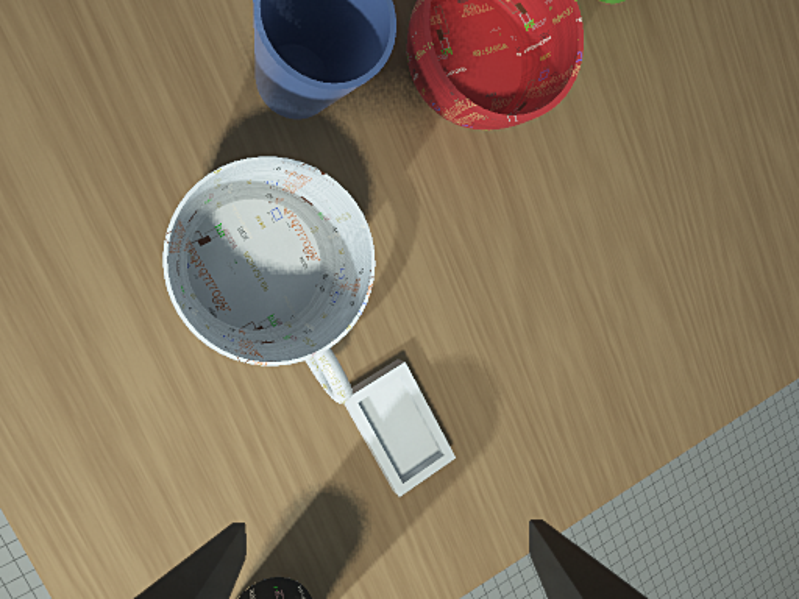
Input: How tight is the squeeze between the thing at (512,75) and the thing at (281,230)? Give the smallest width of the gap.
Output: 0.098 m
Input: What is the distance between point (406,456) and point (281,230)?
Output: 0.168 m
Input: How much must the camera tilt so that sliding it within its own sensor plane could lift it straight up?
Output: 71 degrees
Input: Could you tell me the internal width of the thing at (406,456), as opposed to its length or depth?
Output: 0.033 m
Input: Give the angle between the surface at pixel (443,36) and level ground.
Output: 0 degrees
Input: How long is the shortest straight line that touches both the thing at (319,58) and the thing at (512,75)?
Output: 0.038 m
